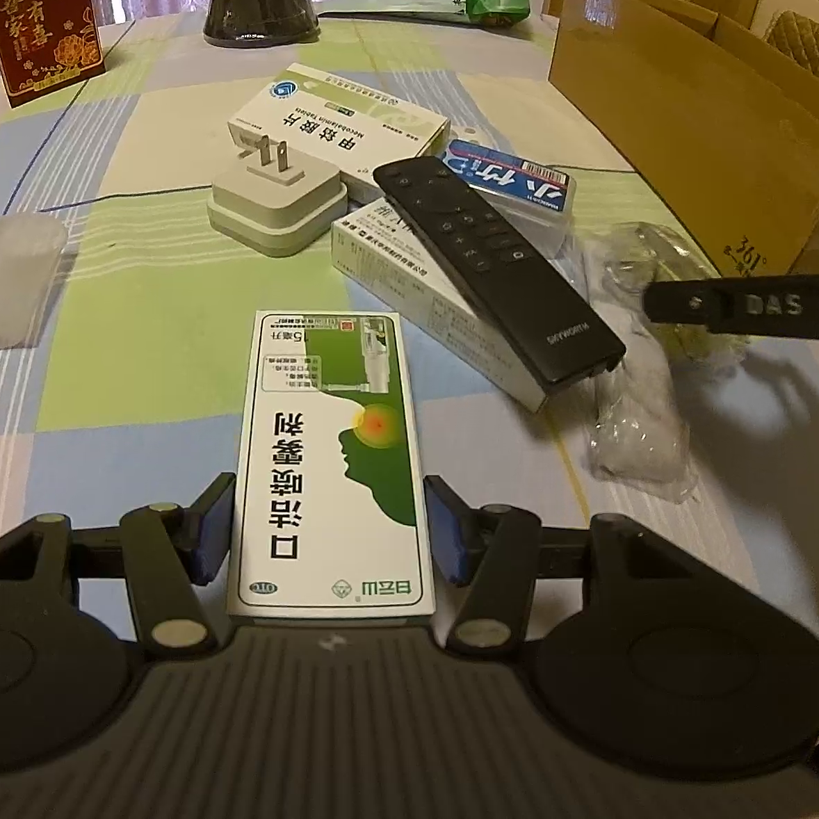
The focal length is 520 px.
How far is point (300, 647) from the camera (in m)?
0.059
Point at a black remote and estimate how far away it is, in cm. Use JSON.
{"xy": [550, 327], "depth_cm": 17.4}
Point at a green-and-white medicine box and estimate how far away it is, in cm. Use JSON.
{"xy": [330, 531], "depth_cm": 13.3}
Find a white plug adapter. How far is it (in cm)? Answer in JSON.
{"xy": [276, 205], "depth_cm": 24.7}
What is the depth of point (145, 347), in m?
0.223
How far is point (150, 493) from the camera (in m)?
0.180
